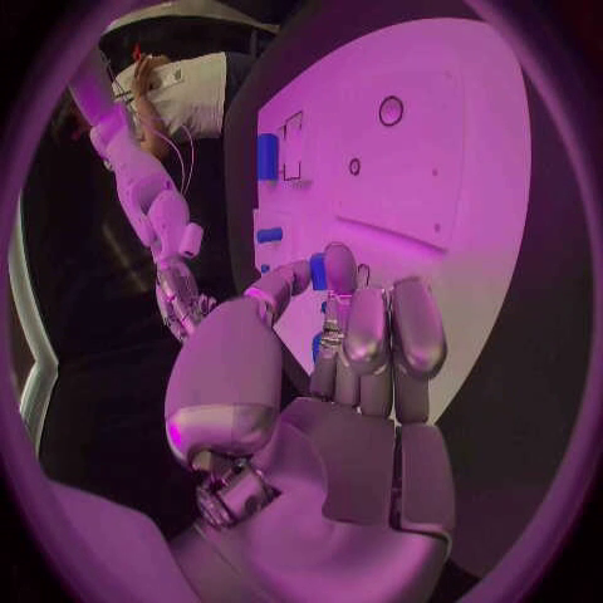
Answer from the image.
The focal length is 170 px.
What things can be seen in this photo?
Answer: There is a robotic hand, a second robot arm, a pale surface, several small blue objects, a flat panel with circular marks, and a person.
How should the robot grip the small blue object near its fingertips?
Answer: Gently, between thumb and fingertips.
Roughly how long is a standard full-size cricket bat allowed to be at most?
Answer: A cricket bat may be at most about 96.5 centimetres long.
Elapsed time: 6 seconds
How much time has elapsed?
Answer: 6 seconds have elapsed.
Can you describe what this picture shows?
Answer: A robotic hand reaches toward small blue objects on a pale, pink-tinted surface, with another robot arm and a person in a light shirt in the background.
What distance separates the board at column 429, row 187 from the camera in mm?
Answer: 88 millimetres.
depth from camera for point column 319, row 236
Use mm.
Answer: 192 millimetres.
